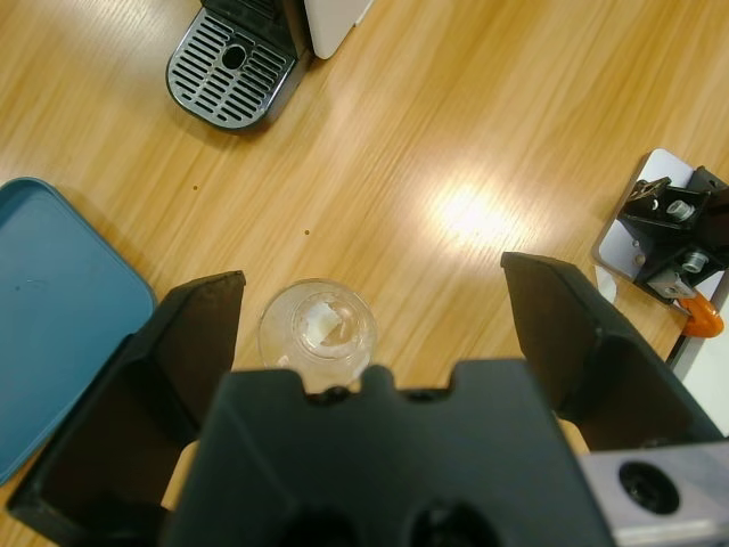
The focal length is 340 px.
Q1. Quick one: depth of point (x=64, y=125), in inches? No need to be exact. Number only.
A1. 11

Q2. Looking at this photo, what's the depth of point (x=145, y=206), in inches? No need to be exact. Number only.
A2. 11

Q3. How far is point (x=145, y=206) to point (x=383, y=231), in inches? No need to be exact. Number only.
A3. 8

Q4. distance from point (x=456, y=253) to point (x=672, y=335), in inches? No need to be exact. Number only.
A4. 8

